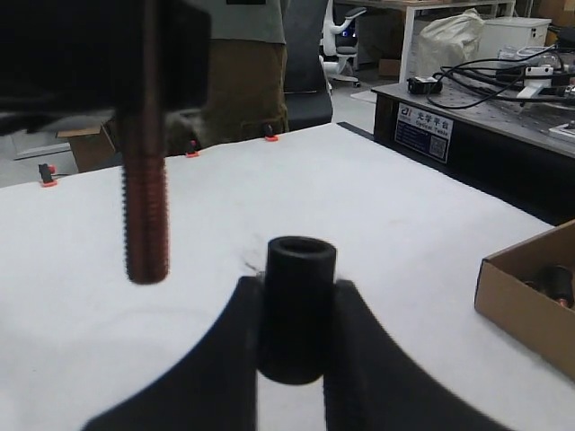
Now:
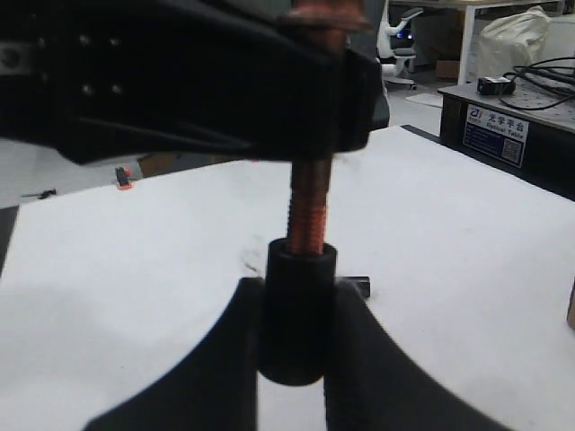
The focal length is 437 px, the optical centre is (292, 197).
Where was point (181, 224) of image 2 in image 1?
[107, 222]
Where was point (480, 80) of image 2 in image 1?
[410, 80]
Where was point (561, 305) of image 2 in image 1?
[472, 292]
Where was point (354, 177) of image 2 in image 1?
[289, 172]
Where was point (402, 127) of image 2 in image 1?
[338, 123]
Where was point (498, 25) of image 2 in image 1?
[436, 26]
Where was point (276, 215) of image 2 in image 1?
[208, 211]
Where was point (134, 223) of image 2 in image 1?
[56, 221]
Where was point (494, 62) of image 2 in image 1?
[432, 61]
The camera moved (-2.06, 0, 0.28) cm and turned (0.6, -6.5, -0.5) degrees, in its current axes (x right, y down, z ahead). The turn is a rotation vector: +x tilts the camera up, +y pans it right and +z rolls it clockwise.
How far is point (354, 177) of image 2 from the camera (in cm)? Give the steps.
Match in image 1: (289, 172)
Lens distortion: small
Without the rotation = (289, 172) rotated by (-0.6, 6.5, 0.5) degrees = (339, 177)
Disparity in x = 339 - 354 = -15 px
Pixels from centre = 339 - 292 = 47 px
Depth = (focal length * move right - pixels from centre * move ahead) / disparity = (437 * (-2.06) - 47 * 0.28) / (-15) = (-900.22 - 13.16) / (-15) = -913.38 / (-15) = 60.9 cm
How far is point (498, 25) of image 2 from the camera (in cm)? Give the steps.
Match in image 1: (436, 26)
Lens distortion: small
Without the rotation = (436, 26) rotated by (-0.6, 6.5, 0.5) degrees = (494, 25)
Disparity in x = 494 - 498 = -4 px, too small to triangulate
Depth by eye ≈ 309.4 cm
